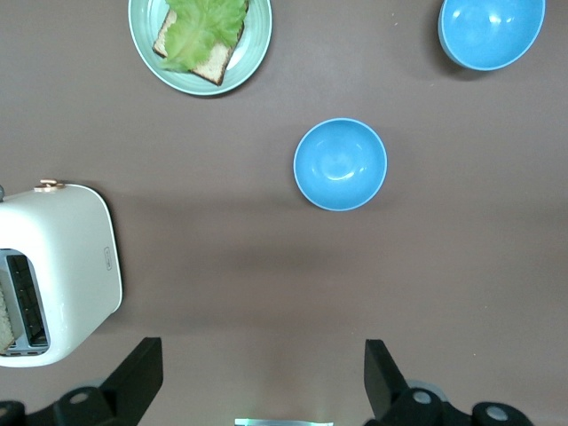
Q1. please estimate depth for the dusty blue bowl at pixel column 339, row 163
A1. 0.533 m

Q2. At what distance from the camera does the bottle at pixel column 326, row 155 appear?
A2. I don't see a bottle.

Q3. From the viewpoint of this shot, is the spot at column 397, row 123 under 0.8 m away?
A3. yep

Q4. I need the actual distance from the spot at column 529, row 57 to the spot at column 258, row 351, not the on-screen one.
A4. 0.648 m

